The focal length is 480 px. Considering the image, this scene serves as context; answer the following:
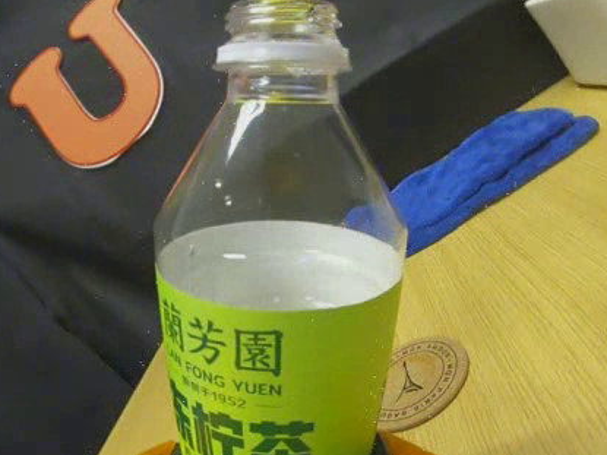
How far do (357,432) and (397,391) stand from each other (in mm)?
201

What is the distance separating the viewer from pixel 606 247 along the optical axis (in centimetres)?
28.3

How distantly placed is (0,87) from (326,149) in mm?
855

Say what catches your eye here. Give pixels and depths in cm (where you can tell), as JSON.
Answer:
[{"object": "round coaster", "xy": [423, 382], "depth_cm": 28.0}, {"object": "water bottle", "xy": [278, 302]}]

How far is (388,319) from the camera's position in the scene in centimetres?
9.8

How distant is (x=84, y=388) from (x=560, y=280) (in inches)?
32.69

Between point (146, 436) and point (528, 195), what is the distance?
488 millimetres

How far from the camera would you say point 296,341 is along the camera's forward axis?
0.284ft

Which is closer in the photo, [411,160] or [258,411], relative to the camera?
[258,411]

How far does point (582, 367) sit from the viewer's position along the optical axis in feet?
0.681

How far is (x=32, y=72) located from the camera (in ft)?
2.194

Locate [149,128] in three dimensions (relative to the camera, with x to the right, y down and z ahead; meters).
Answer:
(-0.236, -0.179, 0.685)

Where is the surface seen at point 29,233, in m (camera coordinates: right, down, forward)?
(-0.506, 0.006, 0.762)

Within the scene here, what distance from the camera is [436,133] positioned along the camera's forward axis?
635 mm

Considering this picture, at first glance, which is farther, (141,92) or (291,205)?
(141,92)

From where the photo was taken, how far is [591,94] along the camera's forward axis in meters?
0.507

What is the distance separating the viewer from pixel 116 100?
0.677 metres

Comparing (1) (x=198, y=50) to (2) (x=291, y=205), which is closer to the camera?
(2) (x=291, y=205)
